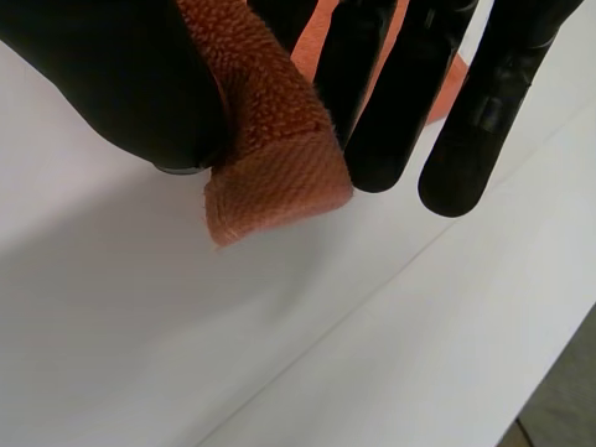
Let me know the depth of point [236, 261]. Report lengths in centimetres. 25.0 centimetres
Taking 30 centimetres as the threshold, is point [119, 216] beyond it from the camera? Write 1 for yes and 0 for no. 0
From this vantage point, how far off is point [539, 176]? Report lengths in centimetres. 37.9 centimetres
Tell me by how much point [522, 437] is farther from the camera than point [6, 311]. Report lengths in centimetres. 101.7 centimetres
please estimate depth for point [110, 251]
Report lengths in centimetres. 22.2 centimetres
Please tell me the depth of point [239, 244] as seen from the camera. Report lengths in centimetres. 25.3 centimetres
